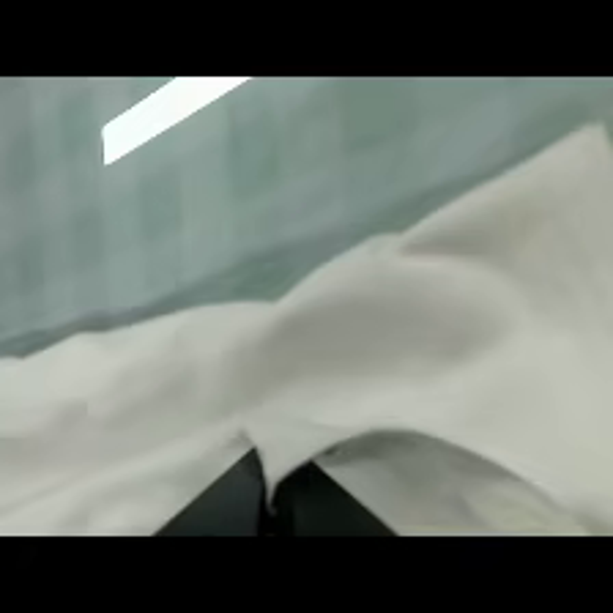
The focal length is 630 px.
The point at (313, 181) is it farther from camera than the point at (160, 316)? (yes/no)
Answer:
no
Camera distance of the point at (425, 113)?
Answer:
Roughly 27.1 cm.
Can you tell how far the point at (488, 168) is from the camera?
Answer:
25.3 cm from the camera.
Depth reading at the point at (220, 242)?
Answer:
Approximately 35.4 cm.
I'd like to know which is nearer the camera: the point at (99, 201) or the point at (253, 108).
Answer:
Pretty sure it's the point at (253, 108).
